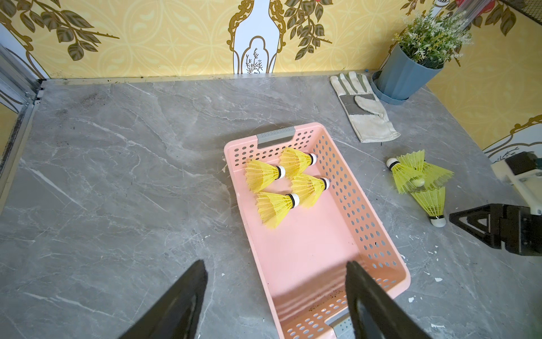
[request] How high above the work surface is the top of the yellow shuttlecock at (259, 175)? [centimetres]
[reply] 5.5 centimeters
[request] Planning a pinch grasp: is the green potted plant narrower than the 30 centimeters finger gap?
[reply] yes
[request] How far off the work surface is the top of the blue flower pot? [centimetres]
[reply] 11.4 centimeters
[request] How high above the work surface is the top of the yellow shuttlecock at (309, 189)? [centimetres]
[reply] 5.4 centimeters
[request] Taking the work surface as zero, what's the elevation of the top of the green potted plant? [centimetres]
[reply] 20.1 centimeters
